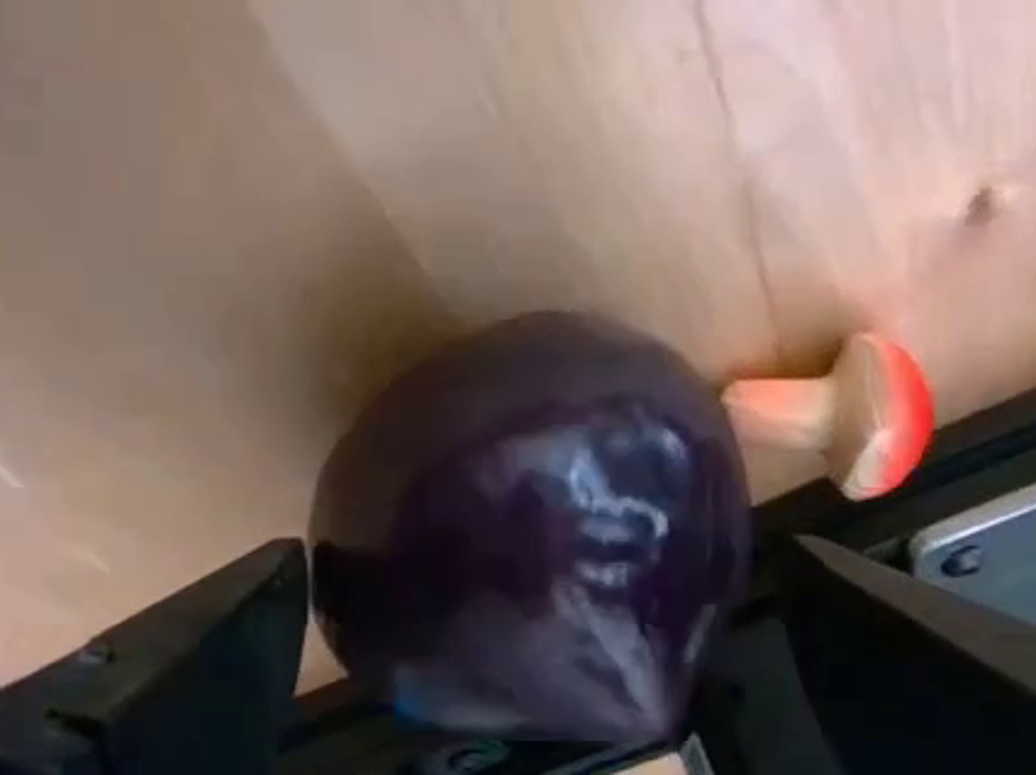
> Give your best guess for how wide the round purple eggplant at (532,527) is.
The real width of the round purple eggplant at (532,527) is roughly 64 millimetres.
> Depth reading at the round purple eggplant at (532,527)?
The camera depth at the round purple eggplant at (532,527) is 97 millimetres.
> Distance of the black frame rail at (1022,432) relative to the round purple eggplant at (532,527)?
Taking depth into account, the round purple eggplant at (532,527) and the black frame rail at (1022,432) are 132 millimetres apart.
